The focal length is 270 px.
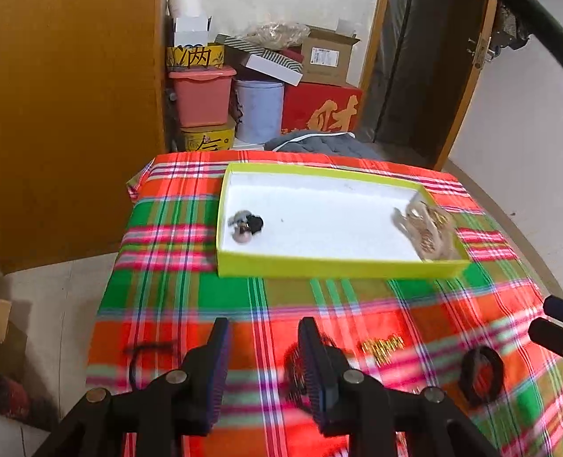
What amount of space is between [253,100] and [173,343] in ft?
3.056

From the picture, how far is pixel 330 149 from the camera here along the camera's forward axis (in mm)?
939

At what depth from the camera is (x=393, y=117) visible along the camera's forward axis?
1.779m

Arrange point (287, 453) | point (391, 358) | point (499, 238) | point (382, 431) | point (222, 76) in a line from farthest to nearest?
1. point (222, 76)
2. point (499, 238)
3. point (391, 358)
4. point (287, 453)
5. point (382, 431)

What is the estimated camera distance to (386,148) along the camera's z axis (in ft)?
6.190

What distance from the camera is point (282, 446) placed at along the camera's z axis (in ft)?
0.455

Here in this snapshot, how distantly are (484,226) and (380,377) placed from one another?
1.207 feet

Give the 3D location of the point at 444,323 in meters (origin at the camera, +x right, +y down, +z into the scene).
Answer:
(0.168, 0.092, 0.230)

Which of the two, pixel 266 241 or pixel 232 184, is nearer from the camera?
pixel 266 241

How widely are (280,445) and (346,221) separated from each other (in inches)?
9.79

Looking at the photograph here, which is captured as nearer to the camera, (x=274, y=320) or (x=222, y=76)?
(x=274, y=320)

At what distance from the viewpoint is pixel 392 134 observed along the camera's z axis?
6.201ft

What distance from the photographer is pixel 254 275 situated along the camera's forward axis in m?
0.240

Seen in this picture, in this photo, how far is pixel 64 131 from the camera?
49.0cm

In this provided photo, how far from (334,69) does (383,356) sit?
116.0cm

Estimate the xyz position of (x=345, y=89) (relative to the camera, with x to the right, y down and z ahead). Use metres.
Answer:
(0.295, -0.635, 1.104)

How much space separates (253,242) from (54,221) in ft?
2.518

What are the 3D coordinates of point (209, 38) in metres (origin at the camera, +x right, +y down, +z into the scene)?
(-0.245, -0.701, 0.789)

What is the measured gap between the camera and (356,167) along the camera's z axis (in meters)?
0.430

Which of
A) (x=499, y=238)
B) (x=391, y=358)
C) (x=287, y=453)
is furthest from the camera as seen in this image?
(x=499, y=238)

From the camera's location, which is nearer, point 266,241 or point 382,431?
point 382,431

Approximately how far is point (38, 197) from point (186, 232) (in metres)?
0.677

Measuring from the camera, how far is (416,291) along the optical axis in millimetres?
257
